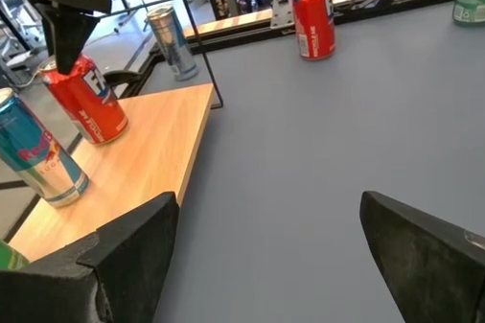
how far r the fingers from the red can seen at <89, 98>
The fingertips are 14.5 inches from the red can seen at <89, 98>.
